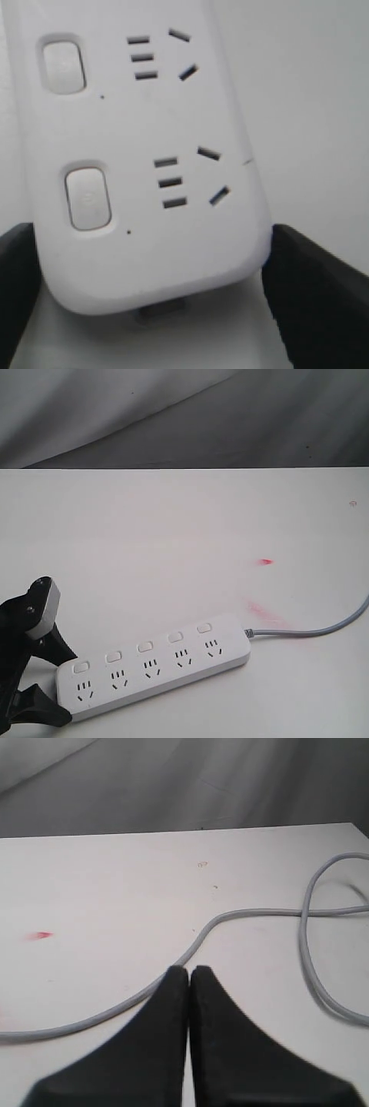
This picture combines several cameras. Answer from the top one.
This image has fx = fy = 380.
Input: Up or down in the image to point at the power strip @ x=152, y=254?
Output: up
